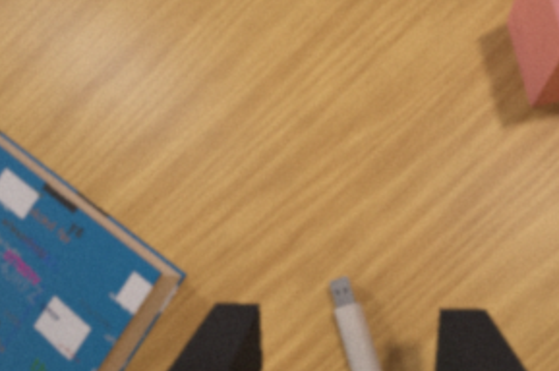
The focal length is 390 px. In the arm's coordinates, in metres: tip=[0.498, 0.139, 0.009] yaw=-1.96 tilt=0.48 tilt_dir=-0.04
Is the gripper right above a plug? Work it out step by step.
Plug: pixel (358, 341)
Where the gripper would land: (370, 322)
Offset right in the picture ≈ -0.004 m
Offset up in the picture ≈ -0.007 m
Picture right, in the arm's axes = (cos(yaw), sin(yaw)) = (cos(-1.96), sin(-1.96)) = (-0.379, -0.925)
Picture up, in the arm's axes = (-sin(yaw), cos(yaw)) = (0.925, -0.379)
Move = offset right × picture right + offset up × picture up = -0.004 × (-0.379, -0.925) + (-0.007) × (0.925, -0.379) = (-0.005, 0.006) m
Target = tip + move = (0.498, 0.139) + (-0.005, 0.006) = (0.493, 0.145) m
Distance to move = √((-0.005)² + 0.006²) = 0.008 m
Lined up (within 0.02 m)? 0.008 < 0.02, so yes
